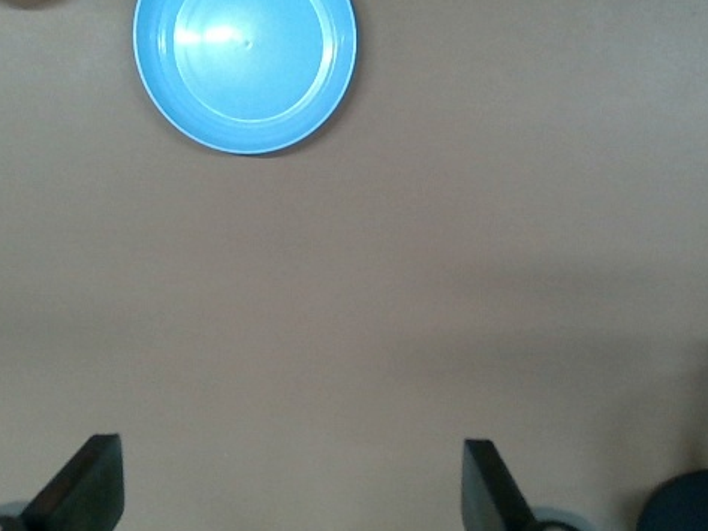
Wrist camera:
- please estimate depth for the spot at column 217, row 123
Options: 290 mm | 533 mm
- 533 mm
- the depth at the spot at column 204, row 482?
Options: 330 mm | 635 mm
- 635 mm
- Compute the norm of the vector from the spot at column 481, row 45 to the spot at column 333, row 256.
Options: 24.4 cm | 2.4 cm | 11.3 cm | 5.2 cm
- 24.4 cm
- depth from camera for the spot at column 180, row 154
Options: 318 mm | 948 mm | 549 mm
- 549 mm
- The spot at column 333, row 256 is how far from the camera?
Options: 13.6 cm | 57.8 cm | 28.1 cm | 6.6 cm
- 57.8 cm
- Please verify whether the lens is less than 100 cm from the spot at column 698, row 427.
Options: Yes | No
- Yes
